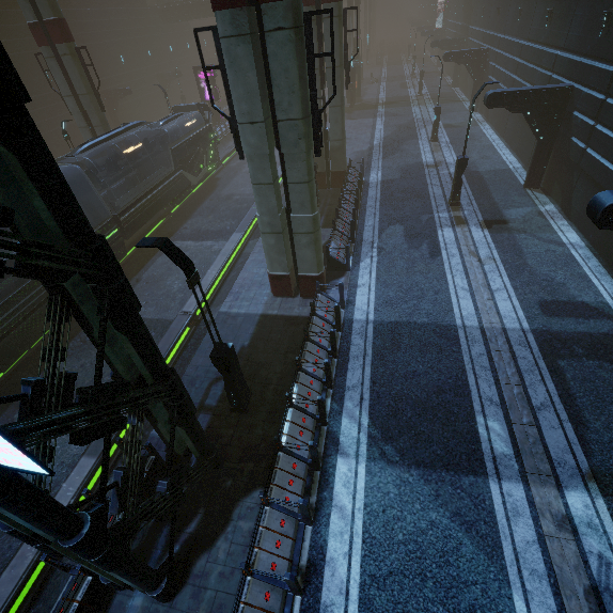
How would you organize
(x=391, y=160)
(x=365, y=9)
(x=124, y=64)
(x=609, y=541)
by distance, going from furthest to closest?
(x=365, y=9) > (x=124, y=64) > (x=391, y=160) > (x=609, y=541)

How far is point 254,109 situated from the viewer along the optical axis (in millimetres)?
9356

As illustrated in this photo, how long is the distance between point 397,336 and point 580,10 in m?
18.0

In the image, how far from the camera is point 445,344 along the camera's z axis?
1131 centimetres

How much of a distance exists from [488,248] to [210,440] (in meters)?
13.5

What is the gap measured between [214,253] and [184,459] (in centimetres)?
1268

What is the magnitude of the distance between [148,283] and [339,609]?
15.7 metres

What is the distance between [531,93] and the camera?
1603cm

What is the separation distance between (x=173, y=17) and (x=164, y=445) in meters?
57.9

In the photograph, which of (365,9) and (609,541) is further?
(365,9)

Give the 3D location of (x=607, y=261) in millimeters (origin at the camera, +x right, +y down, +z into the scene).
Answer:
(11638, -1779, 13463)

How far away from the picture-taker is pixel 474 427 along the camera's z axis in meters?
9.15

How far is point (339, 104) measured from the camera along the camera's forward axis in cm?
1833

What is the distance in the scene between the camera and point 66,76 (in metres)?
19.7

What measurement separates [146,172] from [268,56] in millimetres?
16028

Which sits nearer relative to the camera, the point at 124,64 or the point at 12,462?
the point at 12,462

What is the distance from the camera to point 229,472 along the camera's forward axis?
29.1 ft

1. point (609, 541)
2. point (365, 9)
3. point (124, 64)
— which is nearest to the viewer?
point (609, 541)

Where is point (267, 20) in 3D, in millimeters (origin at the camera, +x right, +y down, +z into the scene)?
(-948, -6907, 7977)

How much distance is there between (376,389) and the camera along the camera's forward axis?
10293 mm

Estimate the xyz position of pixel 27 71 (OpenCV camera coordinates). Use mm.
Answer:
(-24739, -20853, 28904)

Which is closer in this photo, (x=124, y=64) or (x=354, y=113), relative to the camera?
(x=354, y=113)

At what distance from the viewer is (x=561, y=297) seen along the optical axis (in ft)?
40.7
